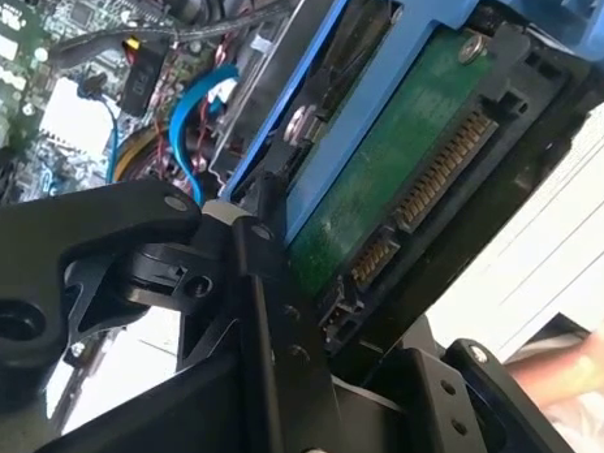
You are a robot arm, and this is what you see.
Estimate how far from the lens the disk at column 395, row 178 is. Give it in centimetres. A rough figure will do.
10 centimetres
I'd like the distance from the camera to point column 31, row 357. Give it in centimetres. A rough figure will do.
6 centimetres
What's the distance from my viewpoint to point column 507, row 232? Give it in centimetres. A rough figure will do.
44 centimetres
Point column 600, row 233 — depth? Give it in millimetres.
445 millimetres
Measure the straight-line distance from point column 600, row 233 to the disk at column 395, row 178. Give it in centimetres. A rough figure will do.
42 centimetres
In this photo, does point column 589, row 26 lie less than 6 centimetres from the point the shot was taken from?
No
